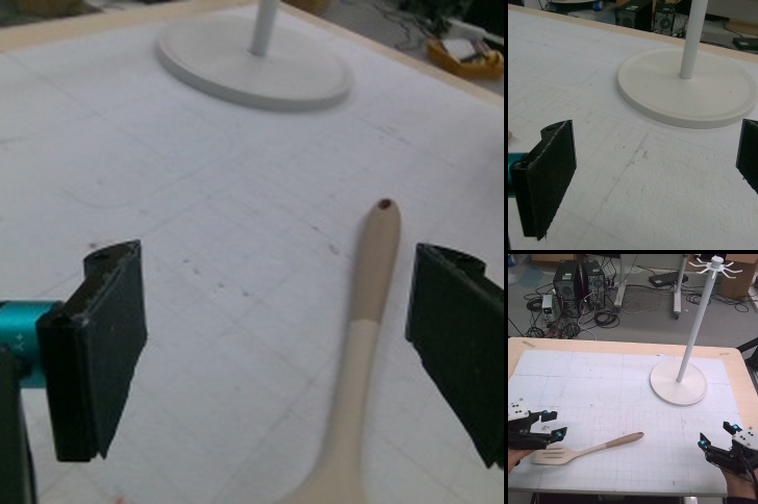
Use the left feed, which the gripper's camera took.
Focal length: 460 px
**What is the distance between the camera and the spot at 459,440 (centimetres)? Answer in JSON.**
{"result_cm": 21.4}

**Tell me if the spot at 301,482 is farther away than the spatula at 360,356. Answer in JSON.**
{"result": false}

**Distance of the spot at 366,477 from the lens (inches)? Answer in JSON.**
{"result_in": 7.6}

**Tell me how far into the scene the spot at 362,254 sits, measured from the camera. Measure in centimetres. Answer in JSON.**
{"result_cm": 28.7}

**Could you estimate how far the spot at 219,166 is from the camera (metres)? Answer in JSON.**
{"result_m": 0.334}

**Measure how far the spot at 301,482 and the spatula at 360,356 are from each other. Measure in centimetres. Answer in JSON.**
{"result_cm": 7.5}

